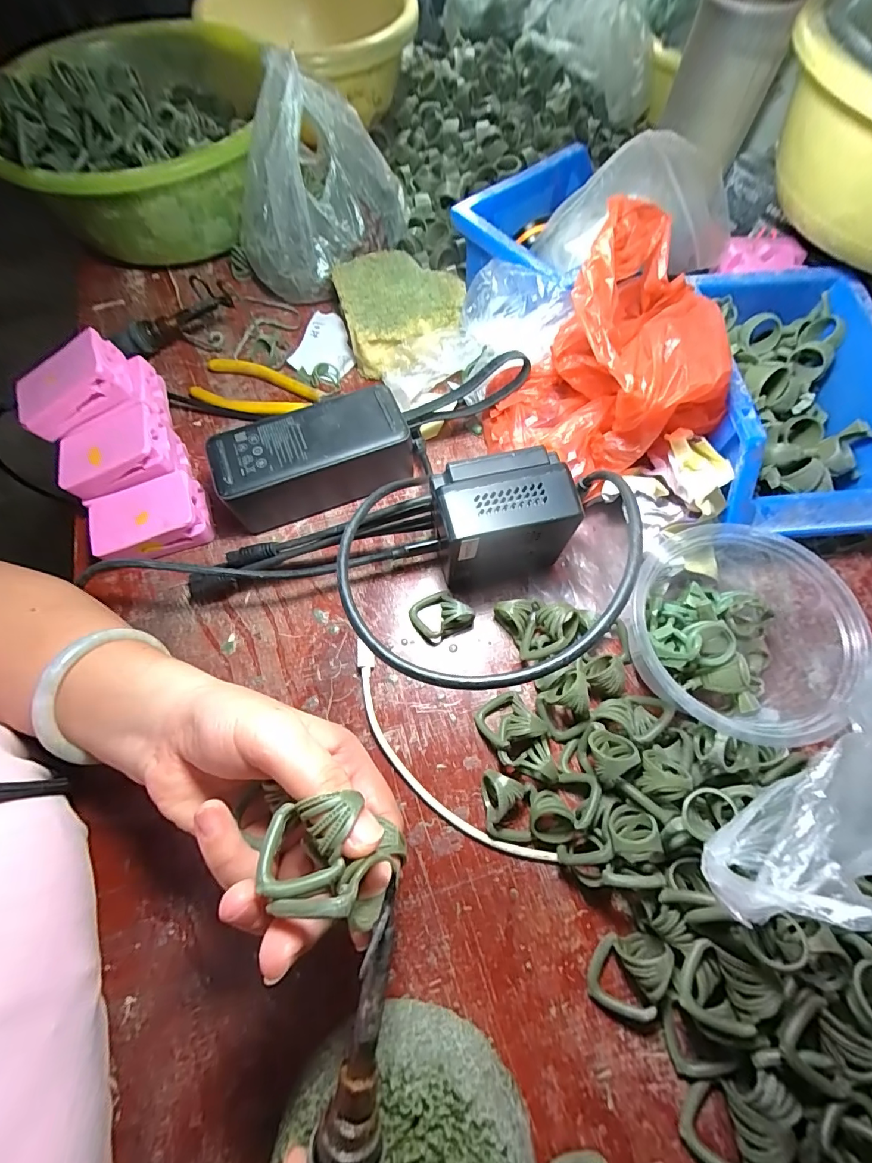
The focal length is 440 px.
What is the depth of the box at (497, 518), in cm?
27.4
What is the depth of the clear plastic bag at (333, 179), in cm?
35.7
